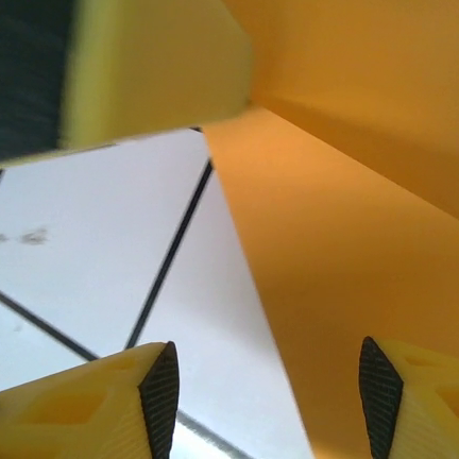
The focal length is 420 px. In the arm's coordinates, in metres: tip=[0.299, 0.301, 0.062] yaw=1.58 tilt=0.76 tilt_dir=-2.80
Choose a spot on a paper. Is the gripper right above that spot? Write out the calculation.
Paper: at (388, 247)
Going straight down, the gripper lands at: (310, 347)
Gap right in the picture ≈ 0.026 m
Gap up in the picture ≈ 0.031 m
Picture right, in the arm's axes = (cos(yaw), sin(yaw)) = (cos(1.58), sin(1.58)) = (-0.009, 1.000)
Picture up, in the arm's axes = (-sin(yaw), cos(yaw)) = (-1.000, -0.009)
Move = gap right · picture right + gap up · picture up = 0.026 · (-0.009, 1.000) + 0.031 · (-1.000, -0.009) = (-0.031, 0.026) m
New position = tip + move = (0.299, 0.301) + (-0.031, 0.026) = (0.268, 0.327) m
Distance to move = √((-0.031)² + 0.026²) = 0.040 m
Lined up (within 0.02 m)? 0.040 ≥ 0.02, so no
